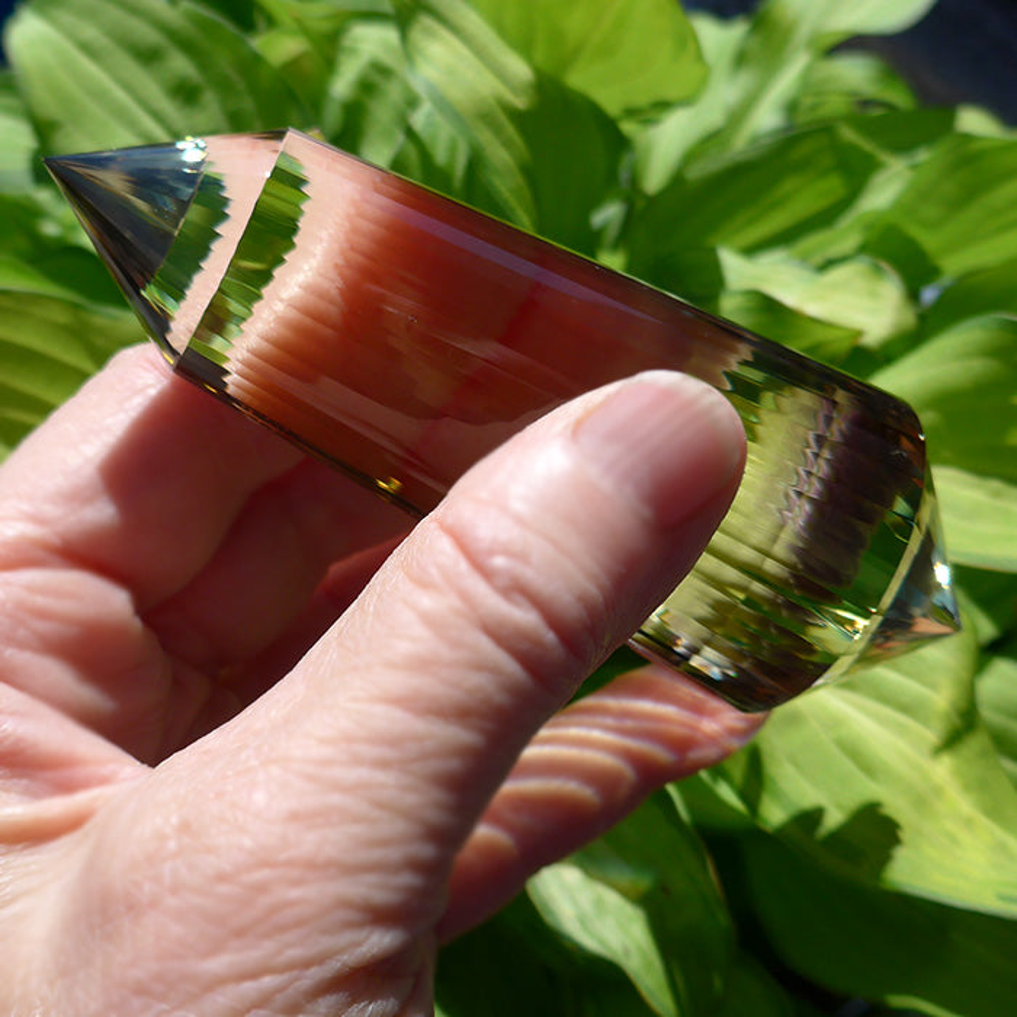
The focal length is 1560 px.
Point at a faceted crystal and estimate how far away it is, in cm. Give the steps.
Pixel: (507, 349)
Endpoints: (50, 160), (950, 596)
Span in the image = sqrt((950 - 50)^2 + (596 - 160)^2) = 1000 px
Real span ≈ 12.4 cm
Distance from the camera = focal length * real span / span in the image = 1560 * 12.4 / 1000 = 19.3 cm
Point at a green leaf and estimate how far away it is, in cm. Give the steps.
Pixel: (748, 201)
Endpoints: (629, 247), (870, 154)
Span in the image = sqrt((870 - 629)^2 + (247 - 154)^2) = 258 px
Real span ≈ 4.6 cm
Distance from the camera = focal length * real span / span in the image = 1560 * 4.6 / 258 = 27.8 cm
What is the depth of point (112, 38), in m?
0.264
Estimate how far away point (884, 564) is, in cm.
19.2
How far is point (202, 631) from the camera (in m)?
0.256
